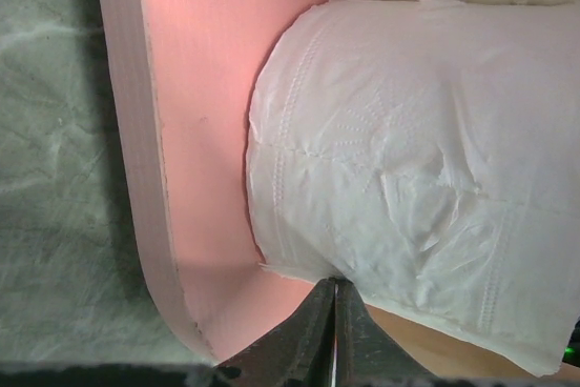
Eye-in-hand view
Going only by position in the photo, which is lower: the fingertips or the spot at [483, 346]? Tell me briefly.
In the photo, the spot at [483, 346] appears lower than the fingertips.

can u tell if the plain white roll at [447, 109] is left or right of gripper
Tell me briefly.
Horizontally, the plain white roll at [447, 109] is offset from the gripper to the right.

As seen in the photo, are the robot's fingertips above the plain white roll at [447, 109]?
No.

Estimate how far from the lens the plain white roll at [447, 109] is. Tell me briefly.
The plain white roll at [447, 109] sits 11.6 centimeters from the camera.

